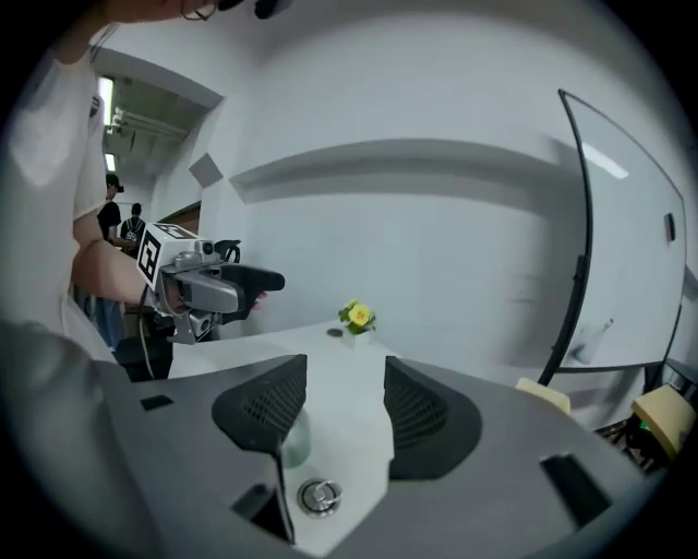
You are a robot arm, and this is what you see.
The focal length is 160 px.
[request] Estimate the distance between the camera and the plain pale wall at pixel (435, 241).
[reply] About 649 millimeters from the camera.
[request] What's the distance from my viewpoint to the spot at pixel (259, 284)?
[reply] The spot at pixel (259, 284) sits about 222 millimeters away.
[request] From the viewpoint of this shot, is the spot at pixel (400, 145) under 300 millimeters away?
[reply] no
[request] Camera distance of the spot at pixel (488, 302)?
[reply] Estimated at 591 millimeters.
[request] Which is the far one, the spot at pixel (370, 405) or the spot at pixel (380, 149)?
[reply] Looks like the spot at pixel (380, 149).
